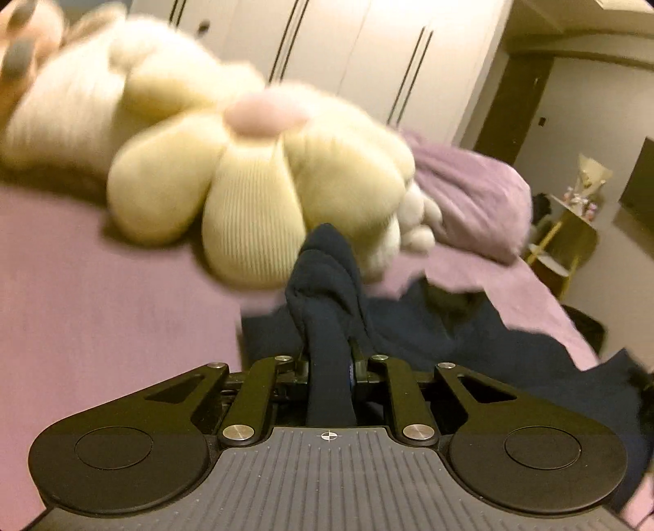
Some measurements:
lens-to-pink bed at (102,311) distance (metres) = 0.283
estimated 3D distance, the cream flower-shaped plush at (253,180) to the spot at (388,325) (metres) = 0.248
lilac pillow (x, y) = (473,196)
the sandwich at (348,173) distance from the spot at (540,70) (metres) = No sandwich in this image
